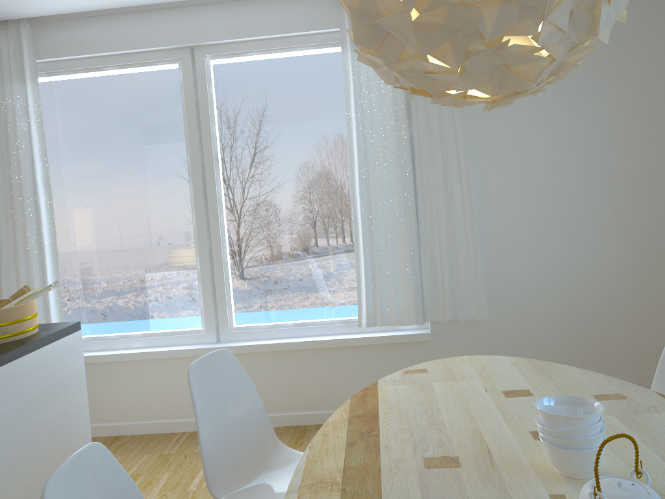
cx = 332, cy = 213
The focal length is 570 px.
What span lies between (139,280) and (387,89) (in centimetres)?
202

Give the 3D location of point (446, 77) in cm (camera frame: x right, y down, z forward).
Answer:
(23, -27, 116)

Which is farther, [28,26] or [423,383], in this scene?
[28,26]

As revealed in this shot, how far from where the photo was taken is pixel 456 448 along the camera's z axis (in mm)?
1531

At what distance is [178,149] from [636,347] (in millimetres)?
3123

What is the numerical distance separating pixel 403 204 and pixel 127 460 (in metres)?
2.20

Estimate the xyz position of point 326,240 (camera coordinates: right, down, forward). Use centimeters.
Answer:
(-4, 18, 370)

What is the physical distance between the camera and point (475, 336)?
3566mm

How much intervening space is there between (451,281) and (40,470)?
7.54 ft

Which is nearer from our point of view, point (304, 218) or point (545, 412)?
point (545, 412)

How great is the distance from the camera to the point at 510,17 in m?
1.03

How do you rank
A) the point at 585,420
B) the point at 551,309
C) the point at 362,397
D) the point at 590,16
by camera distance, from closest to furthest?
the point at 590,16 < the point at 585,420 < the point at 362,397 < the point at 551,309

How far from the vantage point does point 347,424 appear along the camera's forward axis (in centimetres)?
175

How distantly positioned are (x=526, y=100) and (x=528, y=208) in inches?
25.9

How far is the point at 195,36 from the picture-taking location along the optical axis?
362cm

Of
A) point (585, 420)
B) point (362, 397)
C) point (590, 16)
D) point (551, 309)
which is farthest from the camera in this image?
point (551, 309)

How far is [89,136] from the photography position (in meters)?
3.79

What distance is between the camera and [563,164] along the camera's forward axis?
3496mm

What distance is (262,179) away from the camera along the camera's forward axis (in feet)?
12.2

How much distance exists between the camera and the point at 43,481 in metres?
2.28

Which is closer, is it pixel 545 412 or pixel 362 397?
pixel 545 412

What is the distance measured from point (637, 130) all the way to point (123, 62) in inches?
127

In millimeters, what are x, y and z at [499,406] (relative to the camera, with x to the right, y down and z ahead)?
(523, 604, 1797)
